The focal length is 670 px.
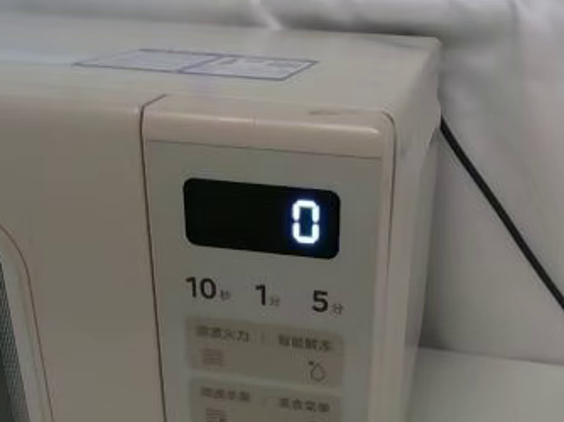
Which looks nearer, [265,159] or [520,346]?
[265,159]

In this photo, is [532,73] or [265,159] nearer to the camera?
[265,159]

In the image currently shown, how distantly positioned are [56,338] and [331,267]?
0.114m

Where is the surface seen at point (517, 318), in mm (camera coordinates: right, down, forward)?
(192, 87, 520)

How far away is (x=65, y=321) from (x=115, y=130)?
8.0 centimetres

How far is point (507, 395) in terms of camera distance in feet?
1.590

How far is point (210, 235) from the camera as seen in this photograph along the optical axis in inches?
8.93

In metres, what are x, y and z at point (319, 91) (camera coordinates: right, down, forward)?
(0.014, -0.043, 0.242)

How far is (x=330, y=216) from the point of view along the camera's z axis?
0.699ft

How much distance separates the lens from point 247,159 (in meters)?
0.214

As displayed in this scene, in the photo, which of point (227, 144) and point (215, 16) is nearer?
point (227, 144)

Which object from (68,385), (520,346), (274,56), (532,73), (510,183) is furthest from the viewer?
(520,346)

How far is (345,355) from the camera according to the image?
0.751ft

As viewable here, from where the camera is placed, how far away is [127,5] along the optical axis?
0.516m

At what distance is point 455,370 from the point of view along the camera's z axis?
0.519 m

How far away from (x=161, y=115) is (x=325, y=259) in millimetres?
70

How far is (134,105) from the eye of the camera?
225 mm

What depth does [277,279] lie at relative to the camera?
225 mm

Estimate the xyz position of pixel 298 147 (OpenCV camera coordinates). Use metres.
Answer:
(0.005, -0.019, 0.208)

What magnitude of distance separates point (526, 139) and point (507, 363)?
7.38 inches

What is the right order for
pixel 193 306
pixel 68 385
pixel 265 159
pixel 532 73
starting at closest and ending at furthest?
pixel 265 159, pixel 193 306, pixel 68 385, pixel 532 73

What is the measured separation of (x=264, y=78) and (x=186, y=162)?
0.062 meters

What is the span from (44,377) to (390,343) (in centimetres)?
13.6
